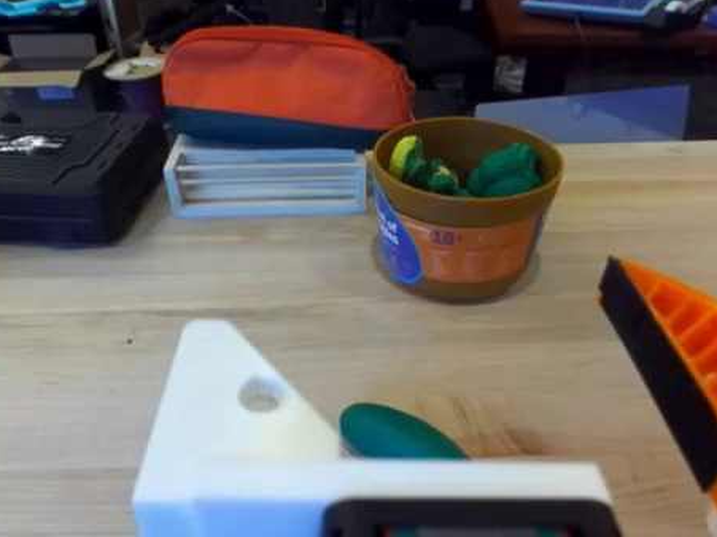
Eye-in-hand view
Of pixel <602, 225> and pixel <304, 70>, pixel <304, 70> is higher.
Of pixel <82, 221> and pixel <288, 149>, pixel <82, 221> is lower.
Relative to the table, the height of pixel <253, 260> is 0.00m.
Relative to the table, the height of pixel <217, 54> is 0.13m.
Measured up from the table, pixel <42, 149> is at 0.06m.
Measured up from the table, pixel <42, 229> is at 0.02m.
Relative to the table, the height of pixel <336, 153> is 0.05m.
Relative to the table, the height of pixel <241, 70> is 0.11m.
